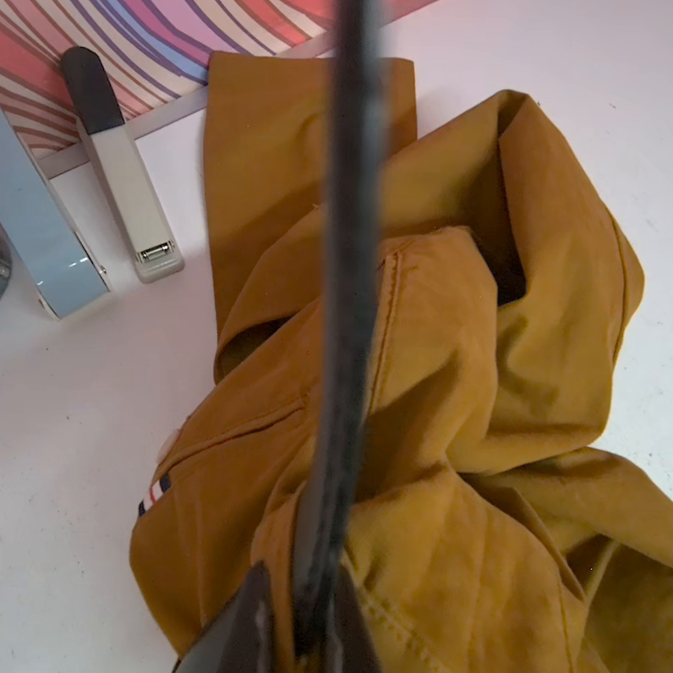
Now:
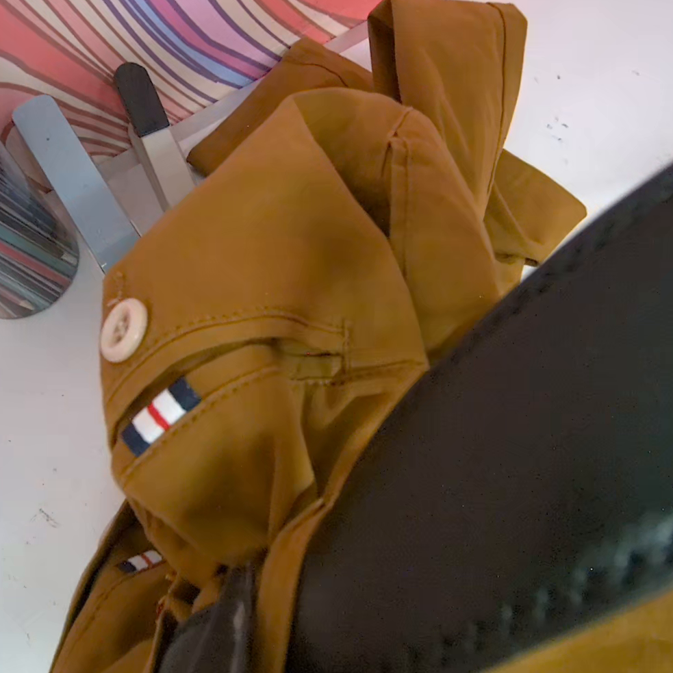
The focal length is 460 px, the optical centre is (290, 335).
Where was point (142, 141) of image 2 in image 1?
[92, 138]
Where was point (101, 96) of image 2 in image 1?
[44, 82]
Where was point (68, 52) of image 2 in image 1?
[5, 28]
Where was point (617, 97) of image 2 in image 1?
[593, 129]
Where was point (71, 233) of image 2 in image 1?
[2, 240]
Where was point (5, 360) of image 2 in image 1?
out of view
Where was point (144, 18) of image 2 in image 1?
out of view
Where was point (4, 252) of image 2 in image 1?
out of view
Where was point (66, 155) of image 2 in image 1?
out of view
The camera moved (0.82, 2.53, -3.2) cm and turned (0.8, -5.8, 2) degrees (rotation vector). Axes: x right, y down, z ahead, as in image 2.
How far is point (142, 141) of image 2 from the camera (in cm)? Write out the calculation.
Match in image 1: (92, 138)
Lens distortion: small, but non-square pixels can throw off triangulation
Estimated depth ≈ 34.8 cm
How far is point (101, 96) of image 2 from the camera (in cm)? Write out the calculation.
Match in image 1: (44, 82)
Lens distortion: small, but non-square pixels can throw off triangulation
Estimated depth ≈ 38.3 cm
